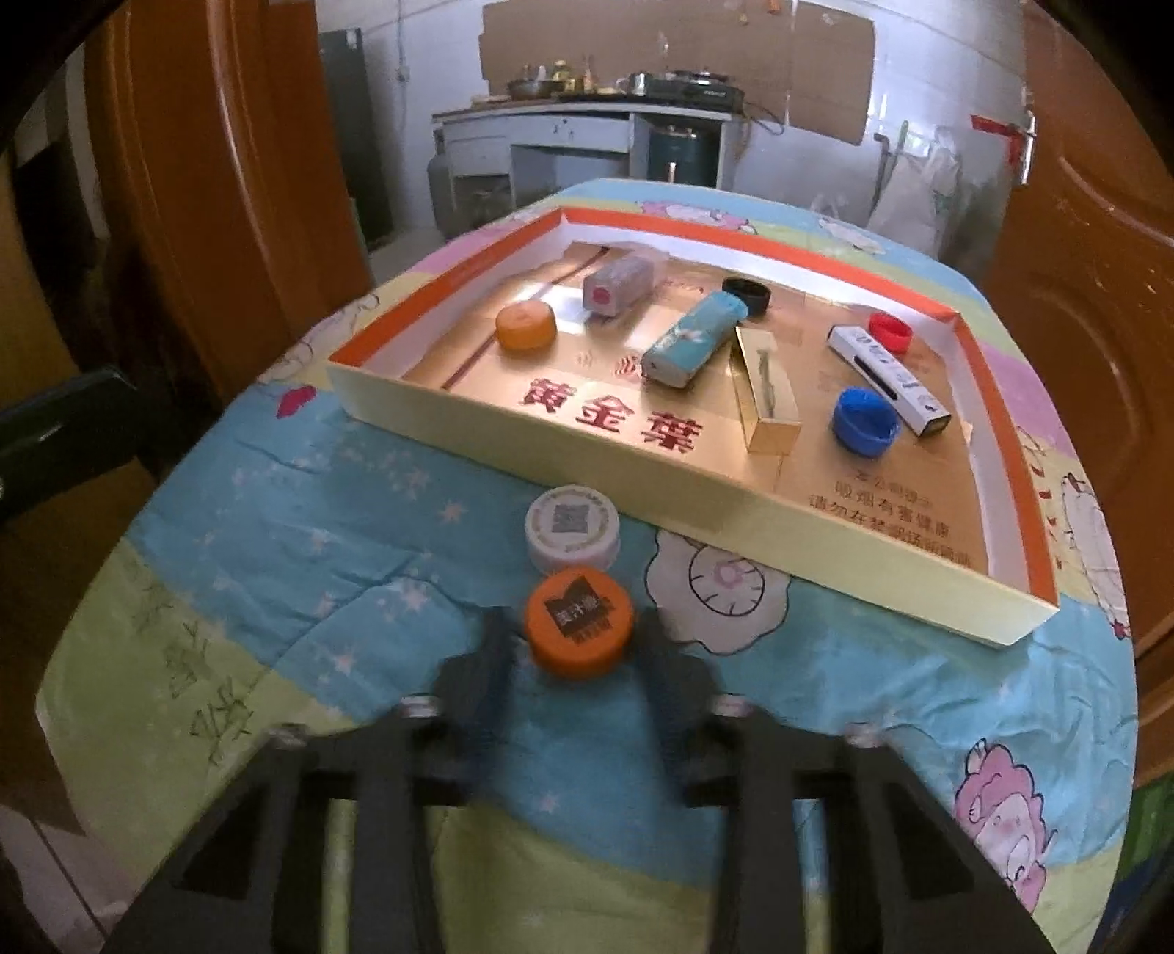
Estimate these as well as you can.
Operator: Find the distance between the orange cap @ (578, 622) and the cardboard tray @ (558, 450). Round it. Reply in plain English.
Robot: From the orange cap @ (578, 622) to the cardboard tray it is 2 inches.
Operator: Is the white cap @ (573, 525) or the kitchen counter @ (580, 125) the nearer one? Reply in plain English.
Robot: Depth-wise, of the white cap @ (573, 525) and the kitchen counter, the nearer is the white cap.
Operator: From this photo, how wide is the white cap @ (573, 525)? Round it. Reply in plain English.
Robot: Measured across, the white cap @ (573, 525) comes to 1 inch.
